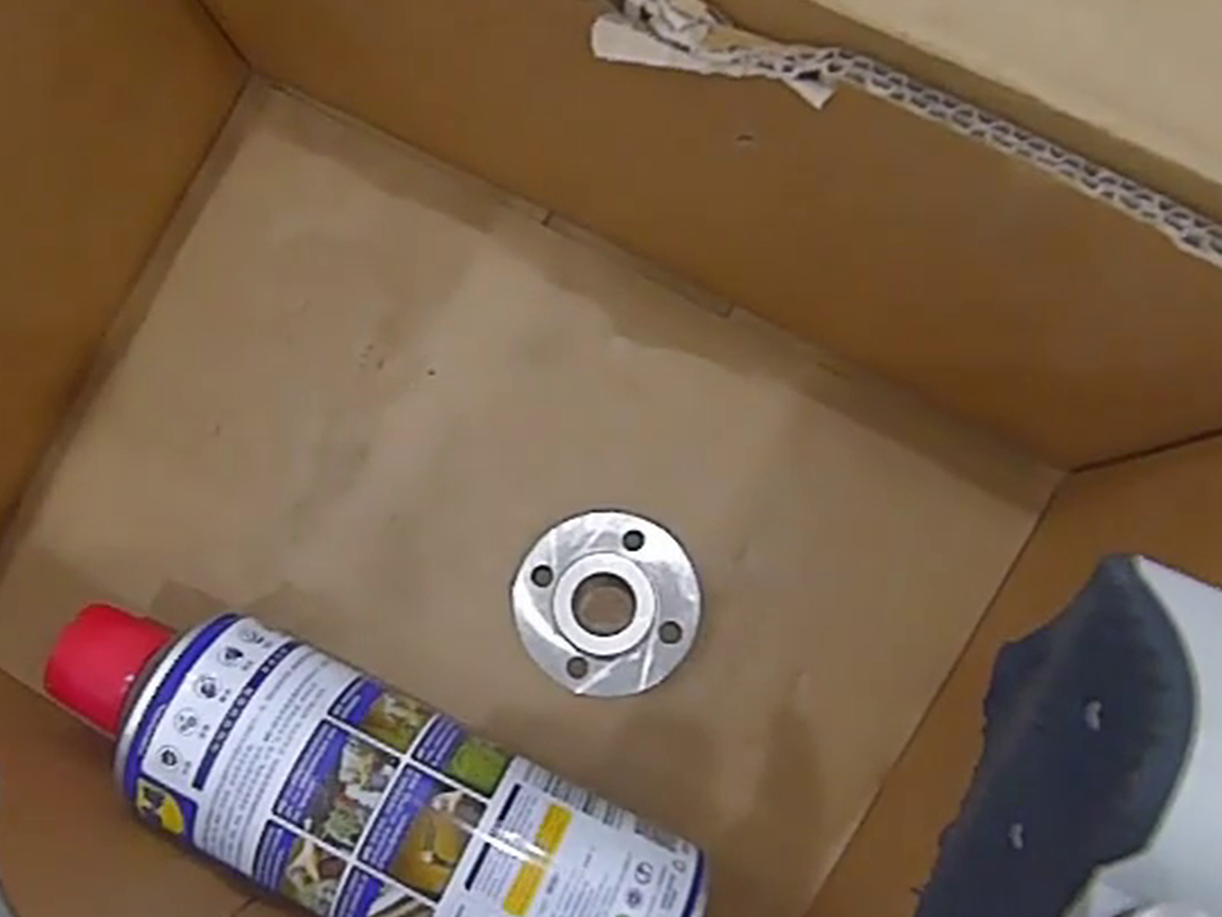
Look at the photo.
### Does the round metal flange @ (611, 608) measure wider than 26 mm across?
Yep.

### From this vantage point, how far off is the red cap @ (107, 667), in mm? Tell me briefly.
It's about 303 mm away.

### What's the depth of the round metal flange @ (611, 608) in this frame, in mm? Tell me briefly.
331 mm or so.

